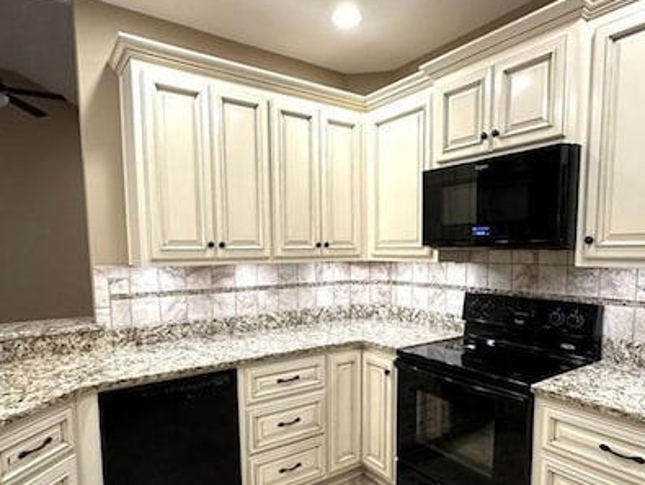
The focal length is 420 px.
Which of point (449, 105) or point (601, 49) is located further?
point (449, 105)

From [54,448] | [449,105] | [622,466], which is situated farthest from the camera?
[449,105]

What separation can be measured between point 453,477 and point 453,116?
1.84 metres

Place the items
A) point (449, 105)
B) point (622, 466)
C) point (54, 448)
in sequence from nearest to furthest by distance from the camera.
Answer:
point (622, 466) → point (54, 448) → point (449, 105)

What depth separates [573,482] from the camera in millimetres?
1449

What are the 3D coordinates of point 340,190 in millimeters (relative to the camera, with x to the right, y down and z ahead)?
(127, -320, 2798)

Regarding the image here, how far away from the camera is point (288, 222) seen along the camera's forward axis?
2570mm

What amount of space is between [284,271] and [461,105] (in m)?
1.50

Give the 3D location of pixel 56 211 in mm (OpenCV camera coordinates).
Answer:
(-3677, -376, 6052)

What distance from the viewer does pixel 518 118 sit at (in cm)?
198

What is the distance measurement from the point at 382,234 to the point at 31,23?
356cm

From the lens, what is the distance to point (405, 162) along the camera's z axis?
2.66 meters

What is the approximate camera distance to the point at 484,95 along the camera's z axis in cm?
213

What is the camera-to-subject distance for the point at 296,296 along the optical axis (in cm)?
295

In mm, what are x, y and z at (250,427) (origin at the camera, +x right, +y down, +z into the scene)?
(-376, 987, 2122)

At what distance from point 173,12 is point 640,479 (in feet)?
9.88

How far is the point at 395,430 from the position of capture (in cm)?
223

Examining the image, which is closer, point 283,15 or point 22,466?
point 22,466

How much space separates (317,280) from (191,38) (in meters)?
1.68

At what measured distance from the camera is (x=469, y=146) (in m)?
2.19

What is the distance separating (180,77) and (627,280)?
2382mm

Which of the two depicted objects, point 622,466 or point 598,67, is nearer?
point 622,466

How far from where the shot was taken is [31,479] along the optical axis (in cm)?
148
